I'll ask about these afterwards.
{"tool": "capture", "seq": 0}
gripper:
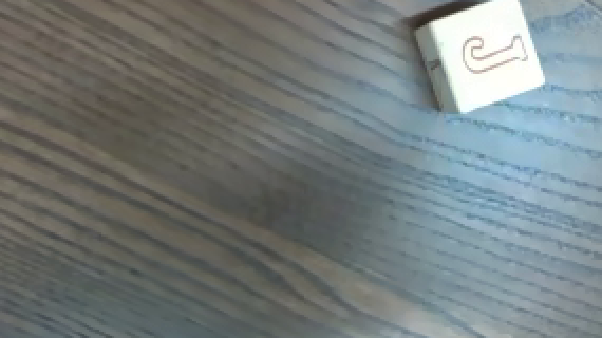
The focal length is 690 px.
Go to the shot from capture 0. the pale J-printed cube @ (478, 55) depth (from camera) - 20.7 centimeters
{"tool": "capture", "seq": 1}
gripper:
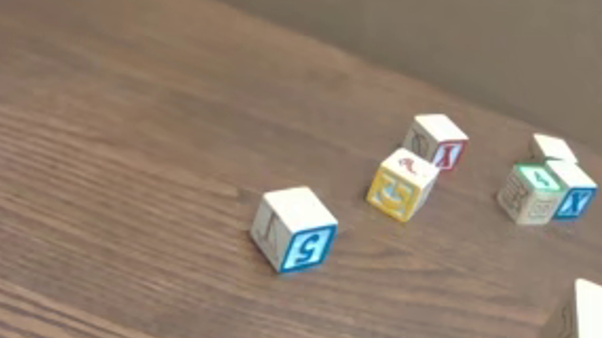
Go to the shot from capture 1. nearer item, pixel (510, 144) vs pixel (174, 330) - pixel (174, 330)
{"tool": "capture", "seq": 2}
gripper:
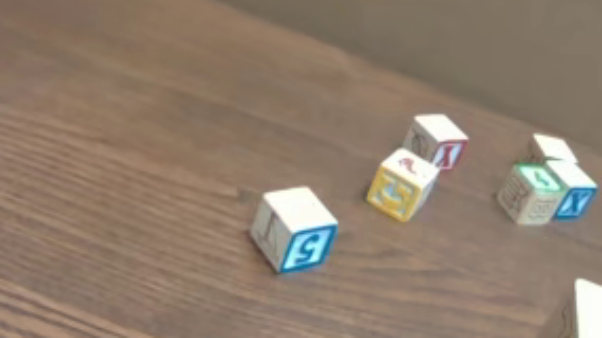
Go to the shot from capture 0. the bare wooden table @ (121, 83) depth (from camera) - 23.9 centimeters
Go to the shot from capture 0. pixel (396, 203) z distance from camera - 24.2 centimeters
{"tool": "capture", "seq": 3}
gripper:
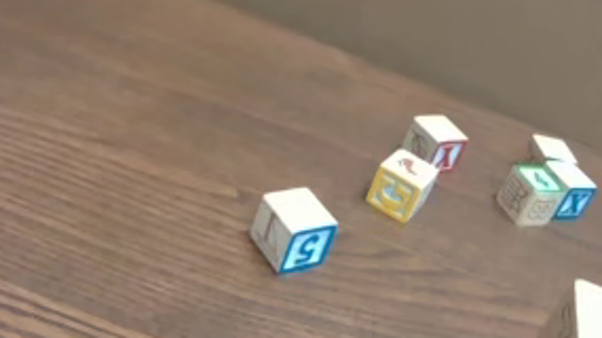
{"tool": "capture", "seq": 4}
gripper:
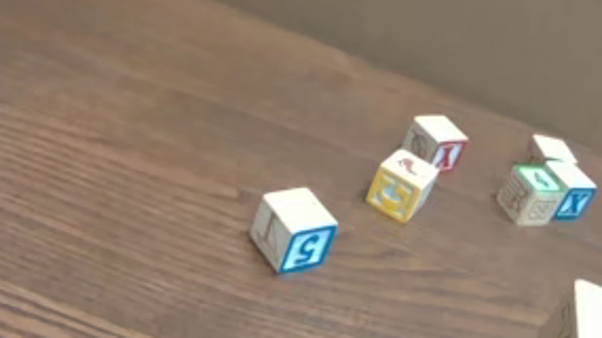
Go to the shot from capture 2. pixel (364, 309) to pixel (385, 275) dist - 3.3 centimeters
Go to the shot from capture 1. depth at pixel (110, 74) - 46.8 centimeters
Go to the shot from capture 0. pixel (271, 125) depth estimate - 24.0 centimeters
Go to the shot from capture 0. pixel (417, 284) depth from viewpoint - 24.5 centimeters
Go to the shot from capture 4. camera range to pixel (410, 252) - 40.6 centimeters
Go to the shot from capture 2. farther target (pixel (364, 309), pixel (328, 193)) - pixel (328, 193)
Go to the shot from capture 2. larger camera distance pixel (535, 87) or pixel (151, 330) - pixel (535, 87)
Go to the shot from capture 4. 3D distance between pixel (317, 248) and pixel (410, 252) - 7.3 centimeters
